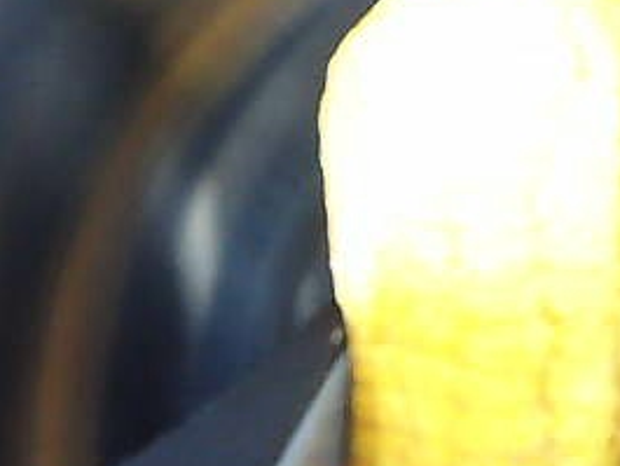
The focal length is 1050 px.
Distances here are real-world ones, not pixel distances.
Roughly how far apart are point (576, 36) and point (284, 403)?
0.045m

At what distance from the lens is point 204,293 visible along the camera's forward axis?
0.614 ft

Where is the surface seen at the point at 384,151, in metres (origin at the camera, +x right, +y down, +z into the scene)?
(0.007, -0.008, 0.103)

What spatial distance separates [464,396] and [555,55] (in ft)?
0.110

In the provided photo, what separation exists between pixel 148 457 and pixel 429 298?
2.8 centimetres

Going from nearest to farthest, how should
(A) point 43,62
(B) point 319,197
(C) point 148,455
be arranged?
(C) point 148,455, (A) point 43,62, (B) point 319,197

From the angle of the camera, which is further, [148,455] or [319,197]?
[319,197]

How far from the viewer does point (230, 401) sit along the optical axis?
0.340 ft

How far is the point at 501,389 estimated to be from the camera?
9.9cm

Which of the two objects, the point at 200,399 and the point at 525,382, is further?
the point at 200,399

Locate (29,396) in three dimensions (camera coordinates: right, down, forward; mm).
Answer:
(-42, 24, 175)

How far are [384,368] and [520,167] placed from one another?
0.078 feet

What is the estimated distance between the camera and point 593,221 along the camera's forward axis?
0.323 feet

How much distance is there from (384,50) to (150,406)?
100 millimetres

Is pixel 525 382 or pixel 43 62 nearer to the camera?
pixel 525 382

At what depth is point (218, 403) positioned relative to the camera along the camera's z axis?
0.103 metres

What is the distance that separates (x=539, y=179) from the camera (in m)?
0.098

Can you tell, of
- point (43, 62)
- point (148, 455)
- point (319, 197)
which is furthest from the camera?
point (319, 197)

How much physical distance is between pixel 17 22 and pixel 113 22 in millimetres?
14

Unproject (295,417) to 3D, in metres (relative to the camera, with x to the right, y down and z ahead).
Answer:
(-0.001, 0.017, 0.101)

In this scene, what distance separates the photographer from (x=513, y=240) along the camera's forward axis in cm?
9.8

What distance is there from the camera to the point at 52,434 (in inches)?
6.99

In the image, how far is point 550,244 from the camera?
0.098 meters
